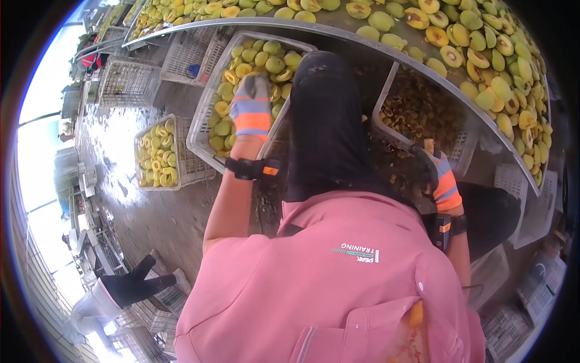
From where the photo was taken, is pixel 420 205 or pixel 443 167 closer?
pixel 443 167

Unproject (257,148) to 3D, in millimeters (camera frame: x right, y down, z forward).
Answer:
(-66, -79, 324)

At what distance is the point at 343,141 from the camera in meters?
0.33

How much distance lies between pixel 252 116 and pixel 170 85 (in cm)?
121.5

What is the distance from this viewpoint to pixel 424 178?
0.32 metres

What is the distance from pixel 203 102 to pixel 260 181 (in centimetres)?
48.4

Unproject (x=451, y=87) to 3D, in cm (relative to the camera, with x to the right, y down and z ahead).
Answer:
(32.1, -21.4, 22.8)

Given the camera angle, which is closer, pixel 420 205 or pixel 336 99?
pixel 336 99

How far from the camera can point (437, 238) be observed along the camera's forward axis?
27.3cm

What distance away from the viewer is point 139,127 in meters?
1.27

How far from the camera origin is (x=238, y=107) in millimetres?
295

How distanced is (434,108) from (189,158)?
109.8 centimetres

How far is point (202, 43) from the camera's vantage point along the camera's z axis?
0.78 meters

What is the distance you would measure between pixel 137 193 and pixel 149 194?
1.170 ft

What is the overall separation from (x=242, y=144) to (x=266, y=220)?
2.263 ft

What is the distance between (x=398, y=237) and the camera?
0.21 meters

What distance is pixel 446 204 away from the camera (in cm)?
28.0

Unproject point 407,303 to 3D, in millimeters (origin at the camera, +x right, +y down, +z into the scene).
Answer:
(104, 103, 125)

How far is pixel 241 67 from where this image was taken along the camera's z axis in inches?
19.93

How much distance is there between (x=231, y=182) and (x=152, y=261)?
198.4 centimetres
